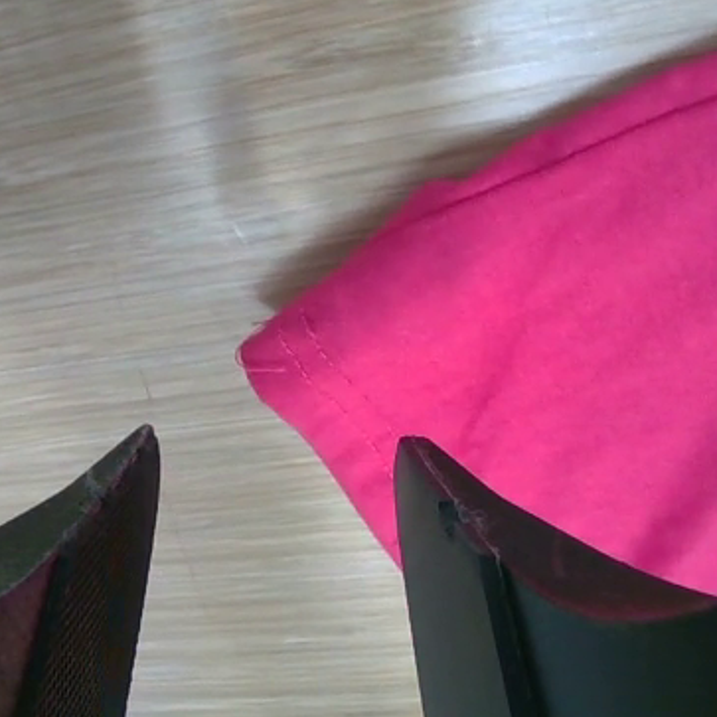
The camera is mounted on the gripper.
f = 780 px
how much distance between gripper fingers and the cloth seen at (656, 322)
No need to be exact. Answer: 97 millimeters
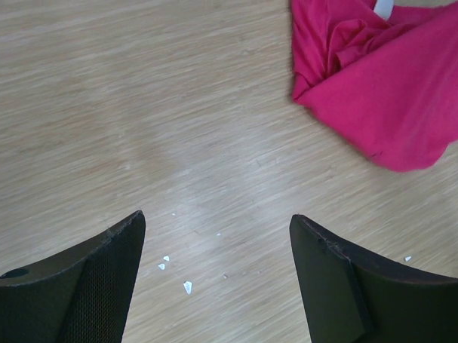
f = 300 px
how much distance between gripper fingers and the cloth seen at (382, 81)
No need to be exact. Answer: 311 millimeters
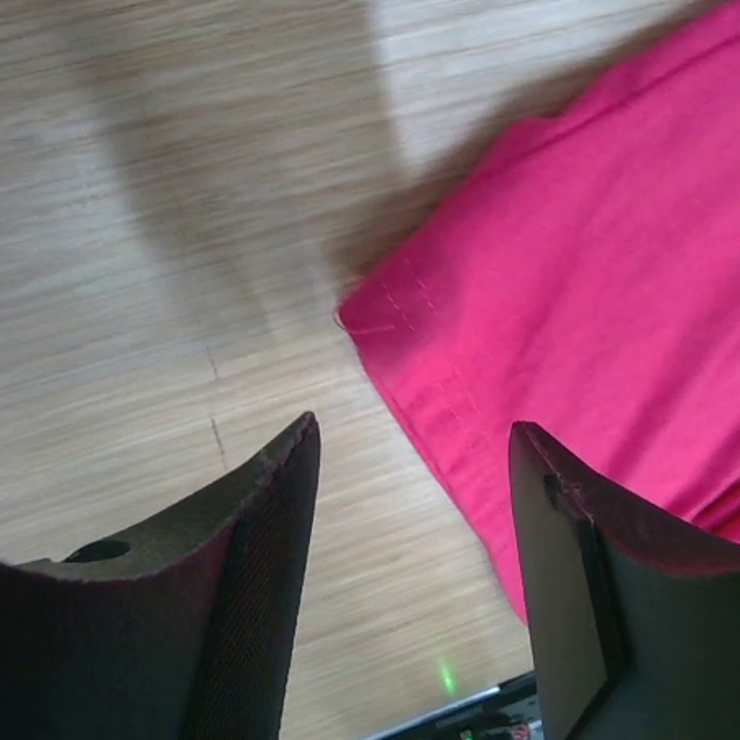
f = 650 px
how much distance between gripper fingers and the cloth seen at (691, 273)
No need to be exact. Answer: 102 millimeters
